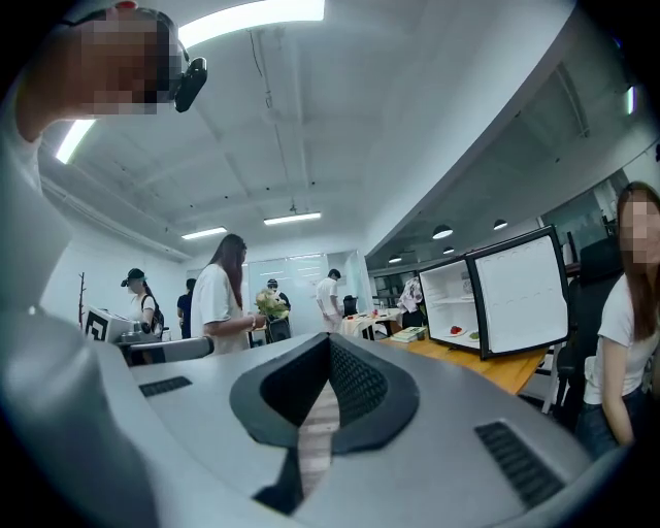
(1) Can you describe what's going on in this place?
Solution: Several people are standing around a bright indoor room with white walls and long ceiling lights, some of them near tables. A smooth grey surface with a dark-rimmed opening fills the foreground, and a wooden table stands to the right.
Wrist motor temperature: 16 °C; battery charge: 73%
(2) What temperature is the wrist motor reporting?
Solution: The wrist motor is reporting 16 °C.
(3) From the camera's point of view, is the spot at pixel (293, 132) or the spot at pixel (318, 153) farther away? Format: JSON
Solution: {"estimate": "spot at pixel (318, 153)"}
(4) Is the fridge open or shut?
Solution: It's open.
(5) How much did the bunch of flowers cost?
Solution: I can't tell from the photo.
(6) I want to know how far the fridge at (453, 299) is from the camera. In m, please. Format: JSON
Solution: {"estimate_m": 0.74}
